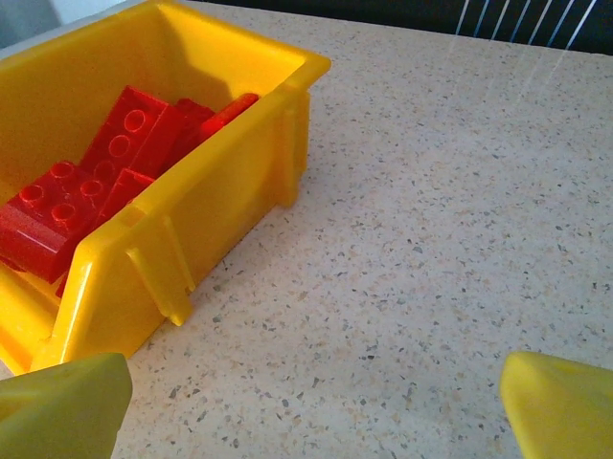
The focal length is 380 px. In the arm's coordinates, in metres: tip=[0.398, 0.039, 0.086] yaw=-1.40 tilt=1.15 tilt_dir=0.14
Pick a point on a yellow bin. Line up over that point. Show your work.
Yellow bin: at (137, 268)
Going straight down, the gripper lands at: (303, 437)
Error right in the image: about -0.057 m
Error up in the image: about 0.037 m
Image right, in the arm's axes = (cos(yaw), sin(yaw)) = (cos(-1.40), sin(-1.40)) = (0.170, -0.985)
Image up, in the arm's axes = (-sin(yaw), cos(yaw)) = (0.985, 0.170)
Move = error right * image right + error up * image up = -0.057 * (0.170, -0.985) + 0.037 * (0.985, 0.170) = (0.027, 0.062) m
Target = tip + move = (0.398, 0.039) + (0.027, 0.062) = (0.425, 0.101) m
Distance to move = sqrt(0.027^2 + 0.062^2) = 0.068 m
Lined up already (within 0.02 m)? 0.068 >= 0.02, so no
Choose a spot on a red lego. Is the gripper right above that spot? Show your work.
Red lego: at (135, 139)
Going straight down, the gripper lands at: (303, 437)
Error right in the image: about -0.092 m
Error up in the image: about 0.137 m
Image right, in the arm's axes = (cos(yaw), sin(yaw)) = (cos(-1.40), sin(-1.40)) = (0.170, -0.985)
Image up, in the arm's axes = (-sin(yaw), cos(yaw)) = (0.985, 0.170)
Move = error right * image right + error up * image up = -0.092 * (0.170, -0.985) + 0.137 * (0.985, 0.170) = (0.119, 0.114) m
Target = tip + move = (0.398, 0.039) + (0.119, 0.114) = (0.517, 0.153) m
Distance to move = sqrt(0.119^2 + 0.114^2) = 0.165 m
Lined up (within 0.02 m)? 0.165 >= 0.02, so no
